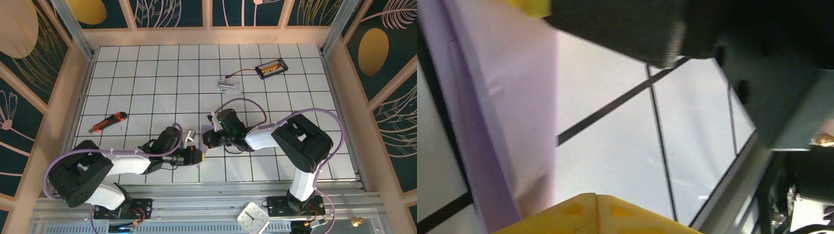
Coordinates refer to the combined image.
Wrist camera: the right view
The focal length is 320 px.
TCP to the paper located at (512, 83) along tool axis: 2.6 cm
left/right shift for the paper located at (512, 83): left 2.6 cm
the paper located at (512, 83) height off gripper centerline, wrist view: up 2.9 cm
